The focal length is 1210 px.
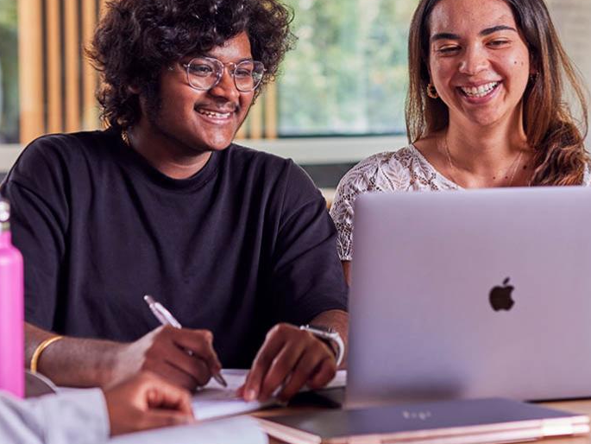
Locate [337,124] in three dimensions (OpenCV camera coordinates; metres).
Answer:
(0.19, -0.44, 5.51)

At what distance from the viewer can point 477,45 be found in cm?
235

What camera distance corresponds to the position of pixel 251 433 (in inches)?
50.0

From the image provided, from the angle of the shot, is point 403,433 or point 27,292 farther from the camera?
point 27,292

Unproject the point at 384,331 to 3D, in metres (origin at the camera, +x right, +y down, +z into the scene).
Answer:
(0.11, 0.13, 1.45)

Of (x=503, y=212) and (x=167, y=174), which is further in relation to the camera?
(x=167, y=174)

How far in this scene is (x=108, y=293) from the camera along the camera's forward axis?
2041mm

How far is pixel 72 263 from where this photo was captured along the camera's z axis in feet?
6.65

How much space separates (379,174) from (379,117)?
125 inches

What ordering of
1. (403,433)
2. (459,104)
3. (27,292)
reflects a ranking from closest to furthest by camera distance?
1. (403,433)
2. (27,292)
3. (459,104)

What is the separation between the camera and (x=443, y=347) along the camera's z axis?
147 cm

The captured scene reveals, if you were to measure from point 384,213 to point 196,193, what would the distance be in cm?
78

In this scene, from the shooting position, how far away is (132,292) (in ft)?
6.71

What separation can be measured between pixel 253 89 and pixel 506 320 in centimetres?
86

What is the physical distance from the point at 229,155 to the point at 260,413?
0.79 metres

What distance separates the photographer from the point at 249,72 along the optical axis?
2161mm

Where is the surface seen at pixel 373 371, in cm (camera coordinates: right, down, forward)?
(9, 18, 147)

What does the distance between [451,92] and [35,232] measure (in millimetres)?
866

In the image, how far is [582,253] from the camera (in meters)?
1.48

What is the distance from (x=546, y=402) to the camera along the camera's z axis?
1.57m

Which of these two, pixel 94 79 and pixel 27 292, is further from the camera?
pixel 94 79

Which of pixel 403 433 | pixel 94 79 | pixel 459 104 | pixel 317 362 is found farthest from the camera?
pixel 94 79

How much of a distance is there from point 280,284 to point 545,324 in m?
0.68
